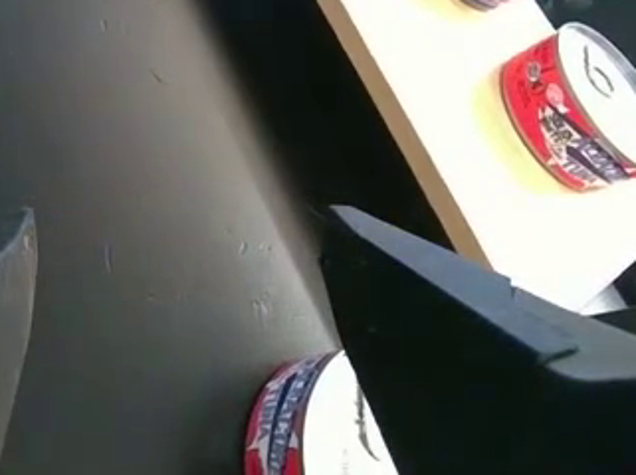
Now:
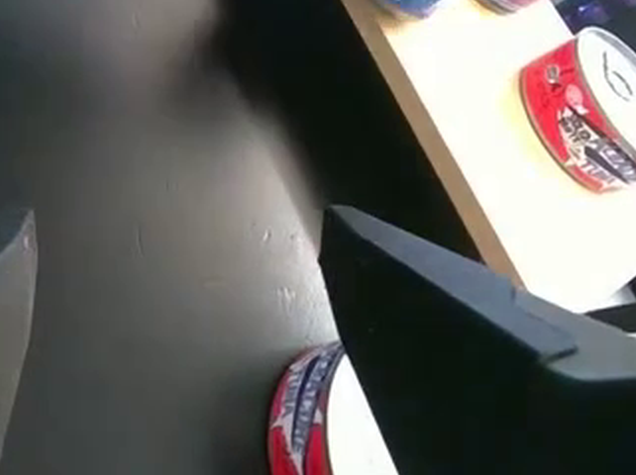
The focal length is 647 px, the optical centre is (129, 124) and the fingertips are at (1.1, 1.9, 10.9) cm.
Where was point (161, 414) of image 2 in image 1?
[133, 440]
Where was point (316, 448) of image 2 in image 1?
[291, 472]
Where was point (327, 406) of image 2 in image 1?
[303, 429]
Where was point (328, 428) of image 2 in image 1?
[303, 452]
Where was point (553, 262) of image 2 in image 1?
[536, 264]
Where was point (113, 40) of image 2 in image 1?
[82, 48]
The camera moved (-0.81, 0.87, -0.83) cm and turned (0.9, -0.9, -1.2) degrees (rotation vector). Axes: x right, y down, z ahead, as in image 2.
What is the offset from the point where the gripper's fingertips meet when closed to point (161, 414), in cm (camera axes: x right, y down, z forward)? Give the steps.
Same point in image 1: (133, 440)
Lens distortion: small
Without the rotation = (133, 440) rotated by (-0.9, 0.9, 1.2) degrees = (136, 453)
Parallax in y = 453 - 414 = 39 px
Pixels from centre = 453 - 124 = 329 px
Depth = (focal length * move down - pixels from centre * move ahead) / parallax = (647 * 0.87 - 329 * (-0.83)) / 39 = (562.89 - (-273.07)) / 39 = 835.96 / 39 = 21.4 cm
Right of the camera = (x - centre x) * depth / focal length = (161 - 129) * 21.4 / 647 = 1.1 cm
Down from the camera = (y - centre y) * depth / focal length = (414 - 124) * 21.4 / 647 = 9.6 cm
Offset = (right, down, depth) - fingertips = (1.1, 9.6, 21.4) - (1.1, 1.9, 10.9) = (0.0, 7.7, 10.5) cm
Between the fingers? no
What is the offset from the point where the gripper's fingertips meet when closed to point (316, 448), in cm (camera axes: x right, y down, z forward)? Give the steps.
Same point in image 1: (291, 472)
Lens distortion: small
Without the rotation = (291, 472) rotated by (-0.9, 0.9, 1.2) degrees = (296, 490)
Parallax in y = 490 - 448 = 42 px
Pixels from centre = 490 - 124 = 366 px
Depth = (focal length * move down - pixels from centre * move ahead) / parallax = (647 * 0.87 - 366 * (-0.83)) / 42 = (562.89 - (-303.78)) / 42 = 866.67 / 42 = 20.6 cm
Right of the camera = (x - centre x) * depth / focal length = (316 - 129) * 20.6 / 647 = 6.0 cm
Down from the camera = (y - centre y) * depth / focal length = (448 - 124) * 20.6 / 647 = 10.3 cm
Offset = (right, down, depth) - fingertips = (6.0, 10.3, 20.6) - (1.1, 1.9, 10.9) = (4.9, 8.4, 9.7) cm
Between the fingers? no
